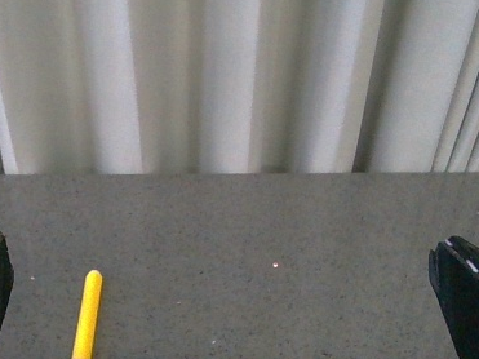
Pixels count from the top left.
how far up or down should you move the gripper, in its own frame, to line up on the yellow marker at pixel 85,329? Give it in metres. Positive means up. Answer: -0.295
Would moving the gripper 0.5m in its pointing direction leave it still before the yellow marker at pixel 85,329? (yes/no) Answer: No.
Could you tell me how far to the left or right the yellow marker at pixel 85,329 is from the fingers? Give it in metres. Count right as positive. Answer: -0.082
